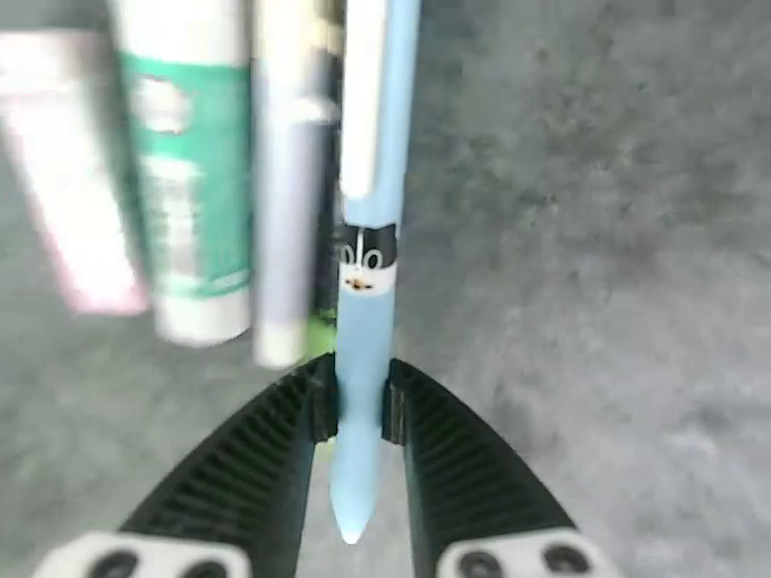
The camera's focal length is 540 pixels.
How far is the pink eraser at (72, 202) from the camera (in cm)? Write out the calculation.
Physical span ≈ 6.3 cm
Edge pixels: (42, 29), (91, 311)
Apparent span = sqrt((91 - 42)^2 + (311 - 29)^2) = 286 px
Depth = focal length * physical span / apparent span = 540 * 6.3 / 286 = 11.9 cm
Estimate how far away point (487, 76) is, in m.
0.113
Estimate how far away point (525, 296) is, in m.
0.138
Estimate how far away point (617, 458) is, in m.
0.160
